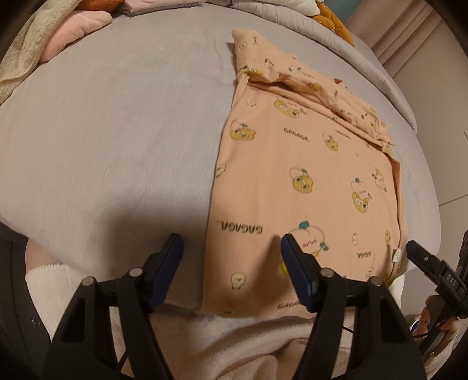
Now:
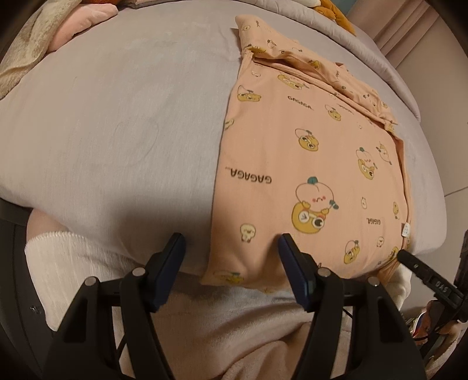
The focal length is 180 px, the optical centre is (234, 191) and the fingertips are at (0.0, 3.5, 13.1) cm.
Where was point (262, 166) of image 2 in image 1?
[253, 216]
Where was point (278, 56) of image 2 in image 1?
[275, 79]
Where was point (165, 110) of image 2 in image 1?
[154, 150]
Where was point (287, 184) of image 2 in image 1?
[278, 231]
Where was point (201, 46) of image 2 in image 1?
[194, 66]
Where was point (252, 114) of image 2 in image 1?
[245, 156]
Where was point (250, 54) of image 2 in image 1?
[246, 78]
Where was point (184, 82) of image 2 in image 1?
[175, 114]
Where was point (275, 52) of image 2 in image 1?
[273, 74]
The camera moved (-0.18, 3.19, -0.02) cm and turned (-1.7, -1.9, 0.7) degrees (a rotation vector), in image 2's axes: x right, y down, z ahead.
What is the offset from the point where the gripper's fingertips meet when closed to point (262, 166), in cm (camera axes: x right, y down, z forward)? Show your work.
Match in image 1: (253, 216)
Lens distortion: small
With the camera's turn undone = (253, 216) rotated by (1.7, 1.9, -0.7) degrees = (259, 210)
Shift in y = 210 - 166 = 44 px
Pixels from centre = 210 - 191 = 19 px
Depth = (focal length × move down - pixels from centre × move ahead) / shift = (180 × 3.19 - 19 × (-0.02)) / 44 = (574.2 - (-0.38)) / 44 = 574.58 / 44 = 13.1 cm
Right of the camera = (x - centre x) × depth / focal length = (262 - 234) × 13.1 / 180 = 2.0 cm
Down from the camera = (y - centre y) × depth / focal length = (166 - 191) × 13.1 / 180 = -1.8 cm
From the fingertips = (right, down, depth) - fingertips = (2.0, -1.8, 13.1) - (0.0, 3.5, 13.1) = (2.0, -5.3, 0.0) cm
Between the fingers? no
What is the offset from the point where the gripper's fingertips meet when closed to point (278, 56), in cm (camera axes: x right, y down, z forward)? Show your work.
Match in image 1: (275, 79)
Lens distortion: too large to triangulate
Estimated depth ≈ 17.7 cm
Right of the camera ≈ 5.6 cm
Down from the camera ≈ -17.3 cm
From the fingertips = (right, down, depth) - fingertips = (5.6, -17.3, 17.7) - (0.0, 3.5, 13.1) = (5.6, -20.8, 4.6) cm
Between the fingers? no
